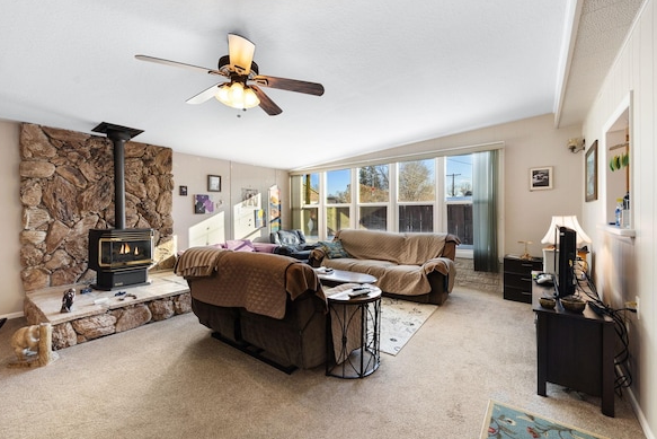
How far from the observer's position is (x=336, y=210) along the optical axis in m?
6.69

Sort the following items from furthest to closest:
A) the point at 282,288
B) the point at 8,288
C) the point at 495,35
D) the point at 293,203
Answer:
the point at 293,203 → the point at 8,288 → the point at 495,35 → the point at 282,288

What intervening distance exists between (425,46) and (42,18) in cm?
287

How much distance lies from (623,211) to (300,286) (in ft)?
7.85

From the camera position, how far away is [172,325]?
10.7 ft

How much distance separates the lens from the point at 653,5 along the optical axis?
1.61 m

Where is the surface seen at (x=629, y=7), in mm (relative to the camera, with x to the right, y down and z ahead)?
(1784, -1254, 1754)

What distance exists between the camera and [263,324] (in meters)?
2.32

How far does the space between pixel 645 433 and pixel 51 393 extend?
3795mm

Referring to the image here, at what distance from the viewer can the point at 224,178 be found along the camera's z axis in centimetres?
566

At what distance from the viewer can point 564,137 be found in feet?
13.8

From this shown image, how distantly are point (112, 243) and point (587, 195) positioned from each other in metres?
5.89

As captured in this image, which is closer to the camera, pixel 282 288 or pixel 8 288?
pixel 282 288

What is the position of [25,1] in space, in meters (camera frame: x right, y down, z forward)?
(-1.92, -1.37, 1.83)

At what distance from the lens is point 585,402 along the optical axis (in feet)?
6.23

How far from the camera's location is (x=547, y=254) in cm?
340

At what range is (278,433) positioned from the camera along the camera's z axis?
1.61 metres

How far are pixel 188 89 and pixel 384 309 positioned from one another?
3438 millimetres

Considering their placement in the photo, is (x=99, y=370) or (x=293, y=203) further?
(x=293, y=203)

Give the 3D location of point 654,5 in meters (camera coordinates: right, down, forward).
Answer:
(1.75, -1.15, 1.59)

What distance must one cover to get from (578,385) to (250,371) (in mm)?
2305

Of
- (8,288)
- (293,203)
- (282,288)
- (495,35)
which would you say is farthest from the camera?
(293,203)

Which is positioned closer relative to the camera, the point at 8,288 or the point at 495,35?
the point at 495,35
